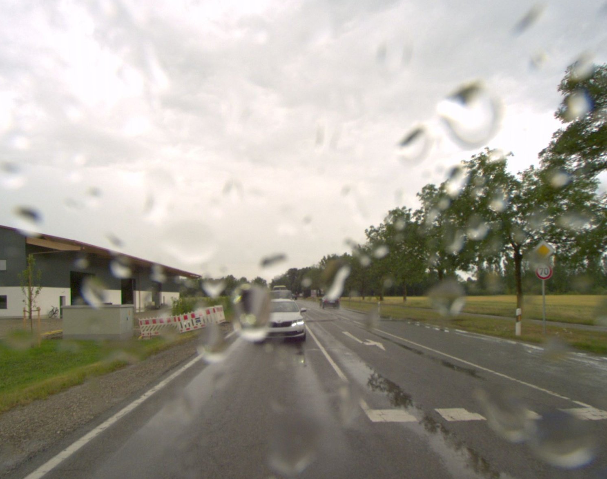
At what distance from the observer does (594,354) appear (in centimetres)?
1011

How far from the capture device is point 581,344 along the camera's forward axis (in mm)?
11995

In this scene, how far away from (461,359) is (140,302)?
61.0 m

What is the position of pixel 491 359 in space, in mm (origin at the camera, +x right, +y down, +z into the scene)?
(4689, 3030, 9144)

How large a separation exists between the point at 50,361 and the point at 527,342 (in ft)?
53.0

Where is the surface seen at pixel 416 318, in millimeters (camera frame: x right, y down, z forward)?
(7667, 5441, 25200)

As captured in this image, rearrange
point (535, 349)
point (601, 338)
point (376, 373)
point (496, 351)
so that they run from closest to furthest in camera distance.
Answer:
point (376, 373) < point (496, 351) < point (535, 349) < point (601, 338)

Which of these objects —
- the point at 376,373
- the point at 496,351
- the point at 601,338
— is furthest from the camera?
the point at 601,338

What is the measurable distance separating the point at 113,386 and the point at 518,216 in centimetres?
2458

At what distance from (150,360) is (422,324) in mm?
14350

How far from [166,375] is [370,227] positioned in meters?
35.0

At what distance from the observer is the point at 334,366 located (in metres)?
8.18

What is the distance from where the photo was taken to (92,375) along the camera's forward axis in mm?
7984

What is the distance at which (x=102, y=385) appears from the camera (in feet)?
24.1

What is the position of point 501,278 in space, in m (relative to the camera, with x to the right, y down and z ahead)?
(7.38, 1.54, 14.12)

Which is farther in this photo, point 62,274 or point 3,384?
point 62,274

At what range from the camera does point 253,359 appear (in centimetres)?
925

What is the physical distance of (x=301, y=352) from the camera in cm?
1049

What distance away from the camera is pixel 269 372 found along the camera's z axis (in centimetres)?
760

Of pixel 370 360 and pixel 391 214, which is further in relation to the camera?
pixel 391 214

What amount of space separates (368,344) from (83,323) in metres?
16.2

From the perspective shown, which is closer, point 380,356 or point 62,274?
point 380,356

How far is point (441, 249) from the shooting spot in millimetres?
29593
